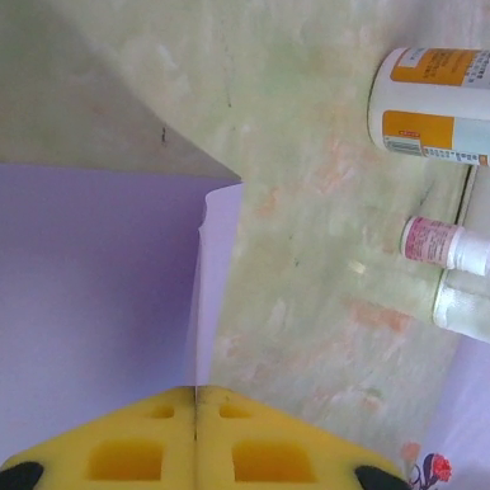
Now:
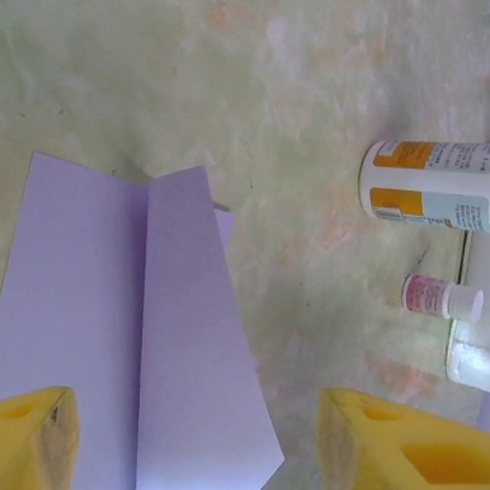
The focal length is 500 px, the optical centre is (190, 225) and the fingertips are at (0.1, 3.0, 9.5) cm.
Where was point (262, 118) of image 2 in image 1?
out of view
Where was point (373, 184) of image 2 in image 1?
[389, 106]
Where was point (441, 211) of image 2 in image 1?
[477, 144]
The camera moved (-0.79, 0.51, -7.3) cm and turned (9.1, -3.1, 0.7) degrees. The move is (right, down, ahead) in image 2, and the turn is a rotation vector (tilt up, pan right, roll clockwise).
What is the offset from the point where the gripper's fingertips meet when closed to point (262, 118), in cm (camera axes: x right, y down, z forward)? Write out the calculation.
Same point in image 1: out of view, so can't triangulate
Estimated depth: about 23.2 cm
Right of the camera = (x - centre x) * depth / focal length = (262 - 190) * 23.2 / 500 = 3.3 cm
Down from the camera = (y - centre y) * depth / focal length = (118 - 225) * 23.2 / 500 = -5.0 cm
From the fingertips = (right, down, depth) - fingertips = (3.3, -5.0, 23.2) - (0.1, 3.0, 9.5) = (3.2, -8.0, 13.7) cm
Between the fingers? no
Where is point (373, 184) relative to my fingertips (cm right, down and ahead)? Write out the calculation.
Same point in image 1: (389, 106)
Lens distortion: small
Corrected for the turn = (389, 106) rotated by (-9.1, 3.1, -0.7) degrees = (415, 183)
Disparity in x = 415 - 373 = 42 px
Pixels from centre = 415 - 190 = 225 px
Depth = (focal length * move right - pixels from centre * move ahead) / disparity = (500 * (-0.79) - 225 * (-7.3)) / 42 = (-395 - (-1642.5)) / 42 = 1247.5 / 42 = 29.7 cm
Right of the camera = (x - centre x) * depth / focal length = (373 - 190) * 29.7 / 500 = 10.9 cm
Down from the camera = (y - centre y) * depth / focal length = (184 - 225) * 29.7 / 500 = -2.4 cm
From the fingertips = (right, down, depth) - fingertips = (10.9, -2.4, 29.7) - (0.1, 3.0, 9.5) = (10.8, -5.4, 20.2) cm
Between the fingers? no
